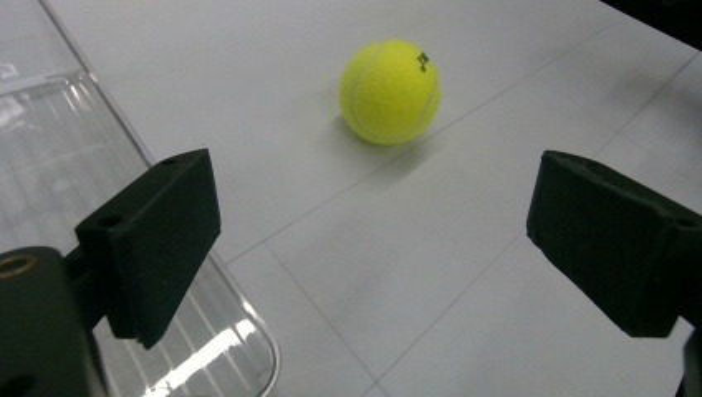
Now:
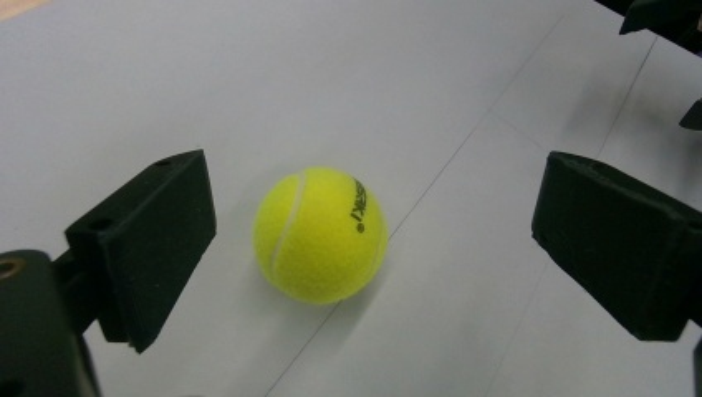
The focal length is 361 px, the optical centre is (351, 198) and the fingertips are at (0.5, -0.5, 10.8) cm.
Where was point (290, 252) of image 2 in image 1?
[370, 75]
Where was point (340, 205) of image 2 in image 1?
[410, 51]
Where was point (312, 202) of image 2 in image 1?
[387, 49]
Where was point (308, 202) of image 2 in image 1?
[384, 50]
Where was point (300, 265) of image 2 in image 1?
[376, 84]
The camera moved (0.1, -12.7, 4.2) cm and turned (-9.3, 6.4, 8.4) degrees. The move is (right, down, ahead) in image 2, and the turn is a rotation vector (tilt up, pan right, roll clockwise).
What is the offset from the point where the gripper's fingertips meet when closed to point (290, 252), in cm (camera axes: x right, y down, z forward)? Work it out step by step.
Same point in image 1: (370, 75)
Lens distortion: small
Corrected for the turn = (370, 75) rotated by (9.3, -6.4, -8.4) degrees = (305, 6)
Parallax in y = 6 - 252 = -246 px
Pixels from centre = 6 - 198 = -192 px
Depth = (focal length * move down - pixels from centre * move ahead) / parallax = (361 * (-12.7) - (-192) * 4.2) / (-246) = (-4584.7 - (-806.4)) / (-246) = -3778.3 / (-246) = 15.4 cm
Right of the camera = (x - centre x) * depth / focal length = (290 - 351) * 15.4 / 361 = -2.6 cm
Down from the camera = (y - centre y) * depth / focal length = (252 - 198) * 15.4 / 361 = 2.3 cm
From the fingertips = (right, down, depth) - fingertips = (-2.6, 2.3, 15.4) - (0.5, -0.5, 10.8) = (-3.1, 2.8, 4.6) cm
Between the fingers? no
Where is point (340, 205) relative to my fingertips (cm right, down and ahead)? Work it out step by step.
Same point in image 1: (410, 51)
Lens distortion: small
Corrected for the turn = (410, 51) rotated by (9.3, -6.4, -8.4) degrees = (344, -26)
Parallax in y = -26 - 205 = -231 px
Pixels from centre = -26 - 198 = -224 px
Depth = (focal length * move down - pixels from centre * move ahead) / parallax = (361 * (-12.7) - (-224) * 4.2) / (-231) = (-4584.7 - (-940.8)) / (-231) = -3643.9 / (-231) = 15.8 cm
Right of the camera = (x - centre x) * depth / focal length = (340 - 351) * 15.8 / 361 = -0.5 cm
Down from the camera = (y - centre y) * depth / focal length = (205 - 198) * 15.8 / 361 = 0.3 cm
From the fingertips = (right, down, depth) - fingertips = (-0.5, 0.3, 15.8) - (0.5, -0.5, 10.8) = (-1.0, 0.8, 5.0) cm
Between the fingers? no
